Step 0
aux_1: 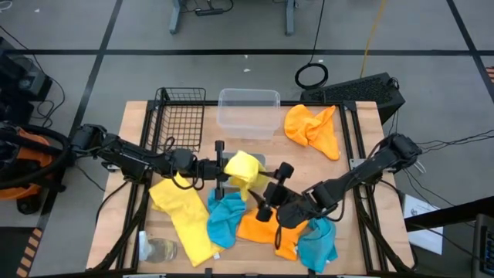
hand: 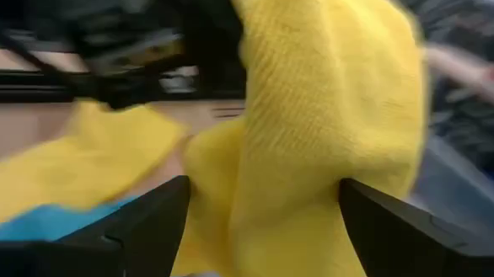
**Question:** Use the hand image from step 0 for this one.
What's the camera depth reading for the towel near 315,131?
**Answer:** 94 millimetres

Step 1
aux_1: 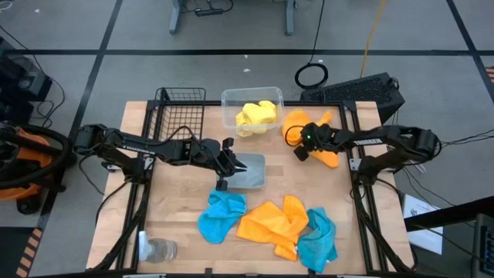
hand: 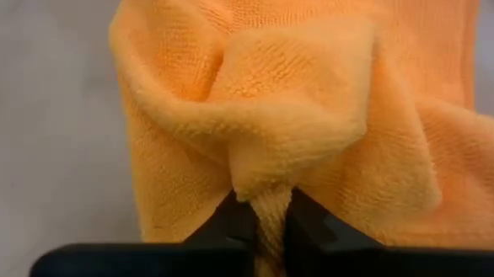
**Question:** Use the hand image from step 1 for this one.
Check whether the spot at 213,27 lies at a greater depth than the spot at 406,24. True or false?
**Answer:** False

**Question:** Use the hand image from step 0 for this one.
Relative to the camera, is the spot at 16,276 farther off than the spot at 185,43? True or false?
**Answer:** False

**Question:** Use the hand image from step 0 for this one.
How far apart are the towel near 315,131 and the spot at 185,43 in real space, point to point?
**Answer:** 95 millimetres

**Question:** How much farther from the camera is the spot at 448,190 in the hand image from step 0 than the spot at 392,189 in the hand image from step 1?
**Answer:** 325 millimetres

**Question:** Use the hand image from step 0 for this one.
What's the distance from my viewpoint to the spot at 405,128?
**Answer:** 114 millimetres

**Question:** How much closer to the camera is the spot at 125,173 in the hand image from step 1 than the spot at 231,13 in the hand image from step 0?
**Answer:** 26 millimetres

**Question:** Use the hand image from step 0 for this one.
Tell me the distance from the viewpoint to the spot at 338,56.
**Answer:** 100 millimetres

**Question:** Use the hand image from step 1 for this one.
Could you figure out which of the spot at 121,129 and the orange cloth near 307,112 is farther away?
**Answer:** The spot at 121,129

